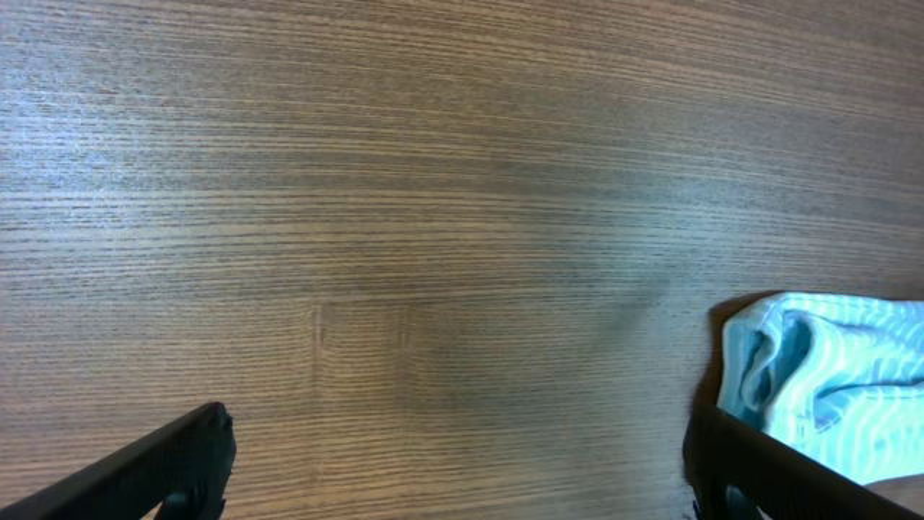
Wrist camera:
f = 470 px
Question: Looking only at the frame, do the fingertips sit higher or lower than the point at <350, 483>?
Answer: Higher.

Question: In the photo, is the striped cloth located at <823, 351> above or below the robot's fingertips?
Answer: Above.

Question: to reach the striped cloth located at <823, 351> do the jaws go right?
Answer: yes

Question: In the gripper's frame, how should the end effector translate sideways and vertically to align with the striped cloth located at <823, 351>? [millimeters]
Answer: Right 187 mm, down 76 mm.

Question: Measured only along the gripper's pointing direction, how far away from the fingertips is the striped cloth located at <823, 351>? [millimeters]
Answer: 125 mm.

